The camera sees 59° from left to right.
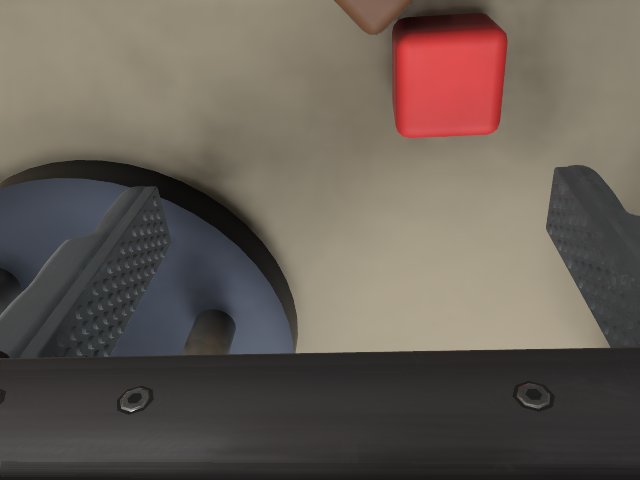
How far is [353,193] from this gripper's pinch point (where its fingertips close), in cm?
4.4

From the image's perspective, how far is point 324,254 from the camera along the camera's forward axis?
0.725 ft

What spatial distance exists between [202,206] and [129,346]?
6.8cm

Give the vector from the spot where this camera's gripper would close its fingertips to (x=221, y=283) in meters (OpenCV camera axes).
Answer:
(-0.045, 0.026, 0.044)

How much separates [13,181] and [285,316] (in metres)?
0.11

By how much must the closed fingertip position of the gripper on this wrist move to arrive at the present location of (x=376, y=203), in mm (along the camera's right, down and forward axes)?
(12, -4, 45)

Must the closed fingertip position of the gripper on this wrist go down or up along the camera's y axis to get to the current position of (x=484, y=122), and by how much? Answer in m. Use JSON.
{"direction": "up", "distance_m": 0.024}

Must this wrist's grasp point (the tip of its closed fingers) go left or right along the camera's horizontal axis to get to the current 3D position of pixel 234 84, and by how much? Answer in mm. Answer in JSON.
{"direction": "left", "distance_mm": 38}

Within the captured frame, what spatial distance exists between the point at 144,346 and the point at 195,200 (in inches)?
2.60

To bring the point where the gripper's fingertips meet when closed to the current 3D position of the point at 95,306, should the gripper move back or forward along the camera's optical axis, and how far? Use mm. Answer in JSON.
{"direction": "back", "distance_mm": 40}

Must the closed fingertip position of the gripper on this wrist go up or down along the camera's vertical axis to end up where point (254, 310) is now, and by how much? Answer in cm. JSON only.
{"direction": "down", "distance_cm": 3.6}

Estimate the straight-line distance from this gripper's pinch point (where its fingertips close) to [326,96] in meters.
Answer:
0.05

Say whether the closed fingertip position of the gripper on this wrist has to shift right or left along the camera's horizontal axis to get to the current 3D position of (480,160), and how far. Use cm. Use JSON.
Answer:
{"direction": "right", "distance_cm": 4.7}

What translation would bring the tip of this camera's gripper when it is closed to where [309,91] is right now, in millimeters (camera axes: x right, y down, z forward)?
(-12, -40, 25)

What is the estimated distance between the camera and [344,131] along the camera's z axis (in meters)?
0.20

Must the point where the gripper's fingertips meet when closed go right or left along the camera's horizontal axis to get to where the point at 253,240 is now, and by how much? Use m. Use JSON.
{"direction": "left", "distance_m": 0.034}

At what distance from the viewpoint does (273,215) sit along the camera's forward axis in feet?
0.70

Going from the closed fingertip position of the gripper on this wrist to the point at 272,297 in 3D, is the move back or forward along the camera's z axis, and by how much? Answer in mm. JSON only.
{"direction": "forward", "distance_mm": 49}

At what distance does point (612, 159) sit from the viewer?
0.19m

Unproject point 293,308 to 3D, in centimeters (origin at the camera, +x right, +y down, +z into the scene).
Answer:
(-1.1, 2.8, 23.1)
